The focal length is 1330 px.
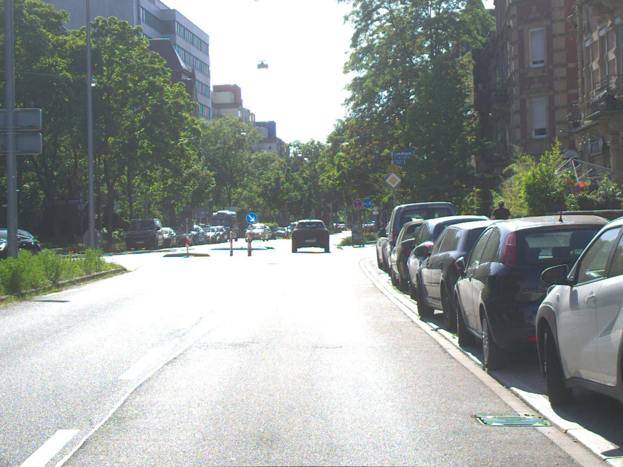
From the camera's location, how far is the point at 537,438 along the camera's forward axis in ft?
31.3

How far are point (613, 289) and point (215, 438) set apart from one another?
9.84 ft

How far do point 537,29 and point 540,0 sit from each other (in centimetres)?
155

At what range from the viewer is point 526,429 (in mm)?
9946

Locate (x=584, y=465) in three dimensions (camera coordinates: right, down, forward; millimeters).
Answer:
(1751, 1478, 8572)

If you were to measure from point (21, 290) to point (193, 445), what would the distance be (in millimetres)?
16546

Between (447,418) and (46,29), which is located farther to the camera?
(46,29)

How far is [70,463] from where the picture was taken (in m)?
8.38

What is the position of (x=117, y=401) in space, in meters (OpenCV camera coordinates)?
(-1.61, 1.38, 11.07)

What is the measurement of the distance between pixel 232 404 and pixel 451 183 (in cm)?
6877

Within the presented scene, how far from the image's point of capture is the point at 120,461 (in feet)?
27.7

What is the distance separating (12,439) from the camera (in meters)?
9.20

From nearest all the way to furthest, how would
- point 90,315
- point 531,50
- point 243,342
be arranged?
point 243,342, point 90,315, point 531,50

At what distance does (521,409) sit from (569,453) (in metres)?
2.02

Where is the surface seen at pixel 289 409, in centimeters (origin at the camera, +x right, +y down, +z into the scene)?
(-18, 141, 1077)

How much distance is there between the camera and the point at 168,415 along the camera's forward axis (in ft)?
33.9

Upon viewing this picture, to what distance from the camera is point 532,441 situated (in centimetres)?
931

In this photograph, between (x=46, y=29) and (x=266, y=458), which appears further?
(x=46, y=29)

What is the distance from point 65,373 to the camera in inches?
518

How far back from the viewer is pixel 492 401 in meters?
11.5

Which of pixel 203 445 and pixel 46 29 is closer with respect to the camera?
pixel 203 445

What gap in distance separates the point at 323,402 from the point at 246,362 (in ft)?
10.1

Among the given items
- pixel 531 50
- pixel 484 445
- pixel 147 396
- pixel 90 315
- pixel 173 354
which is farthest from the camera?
pixel 531 50
